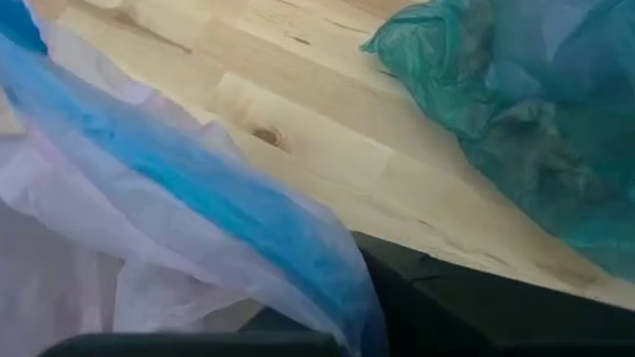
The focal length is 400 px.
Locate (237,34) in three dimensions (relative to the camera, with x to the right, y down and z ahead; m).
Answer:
(-0.079, -0.142, 0.388)

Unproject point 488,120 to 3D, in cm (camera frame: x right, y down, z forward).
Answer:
(12.3, -4.2, 28.8)

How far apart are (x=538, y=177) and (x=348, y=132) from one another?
15.1 cm

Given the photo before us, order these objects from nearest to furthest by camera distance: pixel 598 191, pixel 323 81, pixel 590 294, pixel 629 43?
pixel 629 43 → pixel 598 191 → pixel 590 294 → pixel 323 81

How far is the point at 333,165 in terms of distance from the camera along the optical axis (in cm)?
34.8

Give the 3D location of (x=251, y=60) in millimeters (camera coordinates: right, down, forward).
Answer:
(-64, -114, 380)

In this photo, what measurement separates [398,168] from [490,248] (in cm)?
9.5

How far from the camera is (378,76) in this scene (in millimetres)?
354

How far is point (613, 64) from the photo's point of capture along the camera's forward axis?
0.195 meters

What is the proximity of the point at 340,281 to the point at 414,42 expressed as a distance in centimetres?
27.4

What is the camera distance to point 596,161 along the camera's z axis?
24.2 centimetres

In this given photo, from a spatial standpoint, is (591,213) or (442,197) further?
(442,197)

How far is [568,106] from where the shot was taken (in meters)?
0.243

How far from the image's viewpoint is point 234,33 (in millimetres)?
389

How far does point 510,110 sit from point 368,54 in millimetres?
136

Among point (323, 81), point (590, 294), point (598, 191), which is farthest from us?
point (323, 81)

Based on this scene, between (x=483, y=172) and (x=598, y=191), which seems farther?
(x=483, y=172)

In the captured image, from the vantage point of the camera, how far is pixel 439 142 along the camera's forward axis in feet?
1.098

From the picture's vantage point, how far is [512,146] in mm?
282

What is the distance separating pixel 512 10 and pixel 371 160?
0.151 meters

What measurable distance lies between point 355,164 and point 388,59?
3.60 inches

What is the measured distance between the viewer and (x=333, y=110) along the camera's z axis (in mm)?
357
